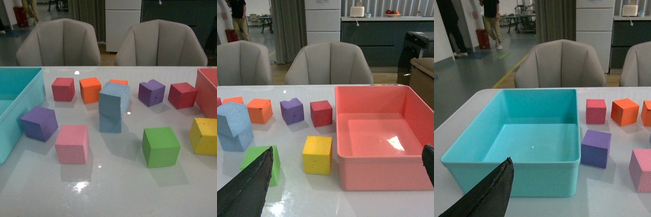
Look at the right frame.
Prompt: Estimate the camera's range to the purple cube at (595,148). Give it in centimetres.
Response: 40.7 cm

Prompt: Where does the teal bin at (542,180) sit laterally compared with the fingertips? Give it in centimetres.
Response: 5.4 cm to the left

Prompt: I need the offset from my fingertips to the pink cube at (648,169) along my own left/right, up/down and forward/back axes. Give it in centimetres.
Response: 13.8 cm to the right, 18.7 cm down and 17.3 cm forward

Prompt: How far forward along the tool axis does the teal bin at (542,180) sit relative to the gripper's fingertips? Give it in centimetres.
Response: 15.6 cm

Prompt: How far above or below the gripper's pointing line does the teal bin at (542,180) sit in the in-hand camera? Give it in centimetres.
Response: 19.5 cm down

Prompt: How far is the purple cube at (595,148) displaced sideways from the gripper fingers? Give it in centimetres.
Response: 5.0 cm to the right

